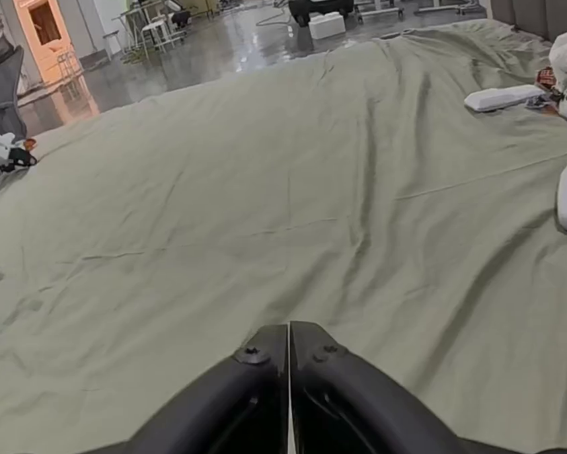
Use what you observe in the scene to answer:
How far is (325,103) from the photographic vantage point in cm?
72.1

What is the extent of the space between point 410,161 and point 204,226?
11.45 inches

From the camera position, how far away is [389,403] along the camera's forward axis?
74 mm

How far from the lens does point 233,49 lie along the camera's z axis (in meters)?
3.889

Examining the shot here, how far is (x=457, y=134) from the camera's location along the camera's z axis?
20.24 inches

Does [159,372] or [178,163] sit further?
[178,163]

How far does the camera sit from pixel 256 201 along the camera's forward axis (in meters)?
0.523

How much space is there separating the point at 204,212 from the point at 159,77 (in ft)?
12.684

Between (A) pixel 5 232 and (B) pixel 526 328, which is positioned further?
(A) pixel 5 232

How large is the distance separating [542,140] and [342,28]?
3.116 meters

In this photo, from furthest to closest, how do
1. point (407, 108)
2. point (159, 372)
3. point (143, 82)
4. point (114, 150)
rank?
point (143, 82) → point (114, 150) → point (407, 108) → point (159, 372)

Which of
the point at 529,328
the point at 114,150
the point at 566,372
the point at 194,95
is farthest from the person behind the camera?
the point at 194,95

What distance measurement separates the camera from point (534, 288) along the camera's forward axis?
0.971ft

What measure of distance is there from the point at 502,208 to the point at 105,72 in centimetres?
603.4

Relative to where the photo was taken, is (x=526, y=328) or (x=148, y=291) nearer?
(x=526, y=328)

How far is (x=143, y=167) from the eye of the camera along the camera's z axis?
70.9 cm

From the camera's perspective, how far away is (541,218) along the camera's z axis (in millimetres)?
350

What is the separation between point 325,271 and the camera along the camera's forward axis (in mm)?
392

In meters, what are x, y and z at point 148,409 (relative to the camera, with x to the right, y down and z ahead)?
(-0.120, 0.167, 0.311)

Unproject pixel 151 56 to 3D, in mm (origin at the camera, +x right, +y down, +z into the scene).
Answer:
(-1956, -2413, 4976)

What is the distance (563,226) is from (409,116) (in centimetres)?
33.1

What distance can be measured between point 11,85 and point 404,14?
11.285 feet

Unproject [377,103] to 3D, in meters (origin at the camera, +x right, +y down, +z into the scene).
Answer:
(0.173, -0.221, 0.657)
